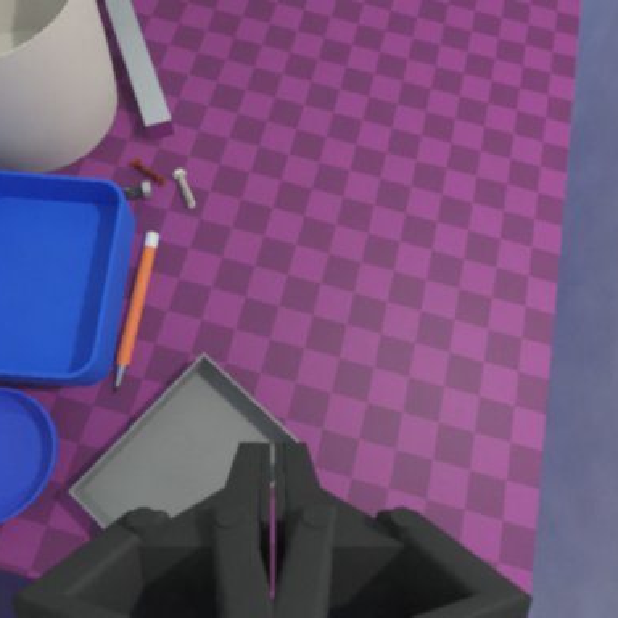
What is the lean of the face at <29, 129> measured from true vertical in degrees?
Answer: 3°
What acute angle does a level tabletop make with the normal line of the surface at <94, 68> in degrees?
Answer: 3°
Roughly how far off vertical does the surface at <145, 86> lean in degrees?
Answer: 89°
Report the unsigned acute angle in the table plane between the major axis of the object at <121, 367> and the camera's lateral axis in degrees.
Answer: 84°
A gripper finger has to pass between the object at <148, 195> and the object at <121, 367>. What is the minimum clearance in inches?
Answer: 1.2 inches
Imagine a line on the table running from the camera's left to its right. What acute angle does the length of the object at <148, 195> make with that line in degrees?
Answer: 13°
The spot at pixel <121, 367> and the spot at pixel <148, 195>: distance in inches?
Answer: 5.7 inches
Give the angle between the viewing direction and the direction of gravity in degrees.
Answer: 19°
